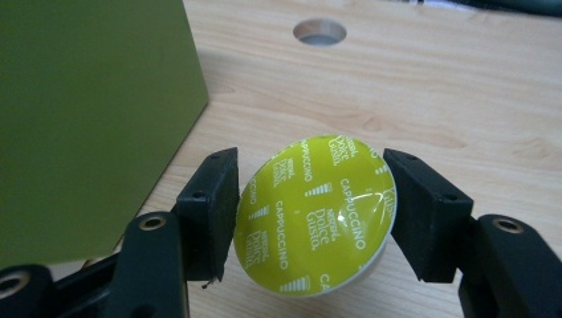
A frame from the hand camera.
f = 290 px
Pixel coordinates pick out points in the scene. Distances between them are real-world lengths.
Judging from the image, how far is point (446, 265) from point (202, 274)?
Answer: 61 millimetres
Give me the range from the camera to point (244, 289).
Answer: 133 millimetres
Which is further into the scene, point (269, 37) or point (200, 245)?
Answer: Point (269, 37)
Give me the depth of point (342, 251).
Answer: 72 millimetres
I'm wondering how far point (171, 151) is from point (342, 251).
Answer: 134 millimetres
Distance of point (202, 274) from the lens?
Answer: 73 millimetres
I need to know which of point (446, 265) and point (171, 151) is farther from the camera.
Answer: Point (171, 151)
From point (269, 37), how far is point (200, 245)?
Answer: 236 millimetres
